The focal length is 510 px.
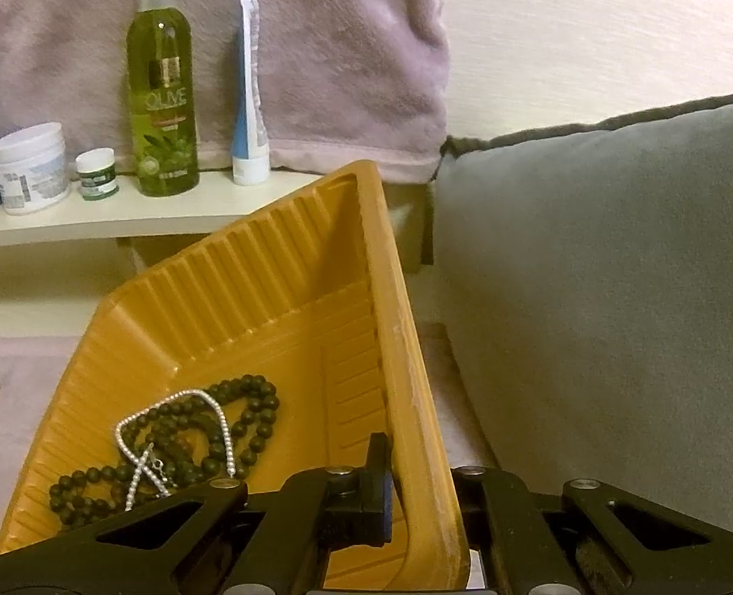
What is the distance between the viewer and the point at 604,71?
40.0 cm

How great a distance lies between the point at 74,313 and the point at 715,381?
0.461 meters

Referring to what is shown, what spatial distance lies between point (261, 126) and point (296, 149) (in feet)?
0.130

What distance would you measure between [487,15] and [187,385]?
36.2 centimetres

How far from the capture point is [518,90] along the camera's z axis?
16.26 inches

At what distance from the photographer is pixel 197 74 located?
1.146 ft

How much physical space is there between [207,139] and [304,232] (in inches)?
5.23

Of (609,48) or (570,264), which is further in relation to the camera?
(609,48)

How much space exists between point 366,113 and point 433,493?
33.3 centimetres

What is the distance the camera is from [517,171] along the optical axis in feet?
0.946

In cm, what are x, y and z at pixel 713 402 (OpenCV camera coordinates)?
(13.0, 3.8, 16.2)

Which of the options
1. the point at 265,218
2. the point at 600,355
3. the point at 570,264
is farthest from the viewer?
the point at 265,218

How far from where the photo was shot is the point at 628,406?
194 mm

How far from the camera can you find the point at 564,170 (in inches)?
9.97

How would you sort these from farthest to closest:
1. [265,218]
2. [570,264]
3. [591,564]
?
[265,218], [570,264], [591,564]

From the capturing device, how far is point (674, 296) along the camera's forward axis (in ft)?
0.597

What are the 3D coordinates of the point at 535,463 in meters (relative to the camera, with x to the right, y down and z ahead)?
(0.084, 0.083, 0.242)

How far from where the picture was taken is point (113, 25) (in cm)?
32.1

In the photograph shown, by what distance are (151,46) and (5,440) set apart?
0.279 m

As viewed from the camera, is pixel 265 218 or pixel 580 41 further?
pixel 580 41

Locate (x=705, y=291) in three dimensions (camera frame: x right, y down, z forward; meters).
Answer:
(0.130, -0.004, 0.170)

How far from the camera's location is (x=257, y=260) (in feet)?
1.053

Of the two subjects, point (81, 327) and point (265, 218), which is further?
point (81, 327)
